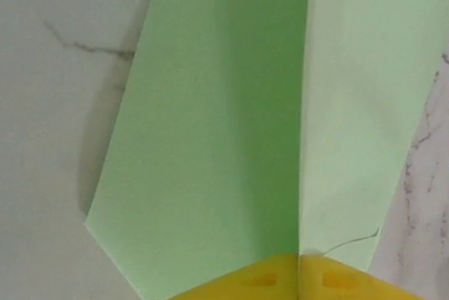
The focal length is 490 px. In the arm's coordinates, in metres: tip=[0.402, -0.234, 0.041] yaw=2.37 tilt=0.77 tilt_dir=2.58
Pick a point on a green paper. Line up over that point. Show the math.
Green paper: at (194, 201)
Going straight down, the gripper lands at: (222, 226)
Error right in the picture ≈ -0.006 m
Error up in the picture ≈ 0.008 m
Picture right, in the arm's axes = (cos(yaw), sin(yaw)) = (cos(2.37), sin(2.37)) = (-0.717, 0.697)
Picture up, in the arm's axes = (-sin(yaw), cos(yaw)) = (-0.697, -0.717)
Move = error right × picture right + error up × picture up = -0.006 × (-0.717, 0.697) + 0.008 × (-0.697, -0.717) = (-0.001, -0.010) m
New position = tip + move = (0.402, -0.234) + (-0.001, -0.010) = (0.401, -0.244) m
Distance to move = √((-0.001)² + (-0.010)²) = 0.010 m
Lined up before moving (within 0.02 m)? 0.010 < 0.02, so yes
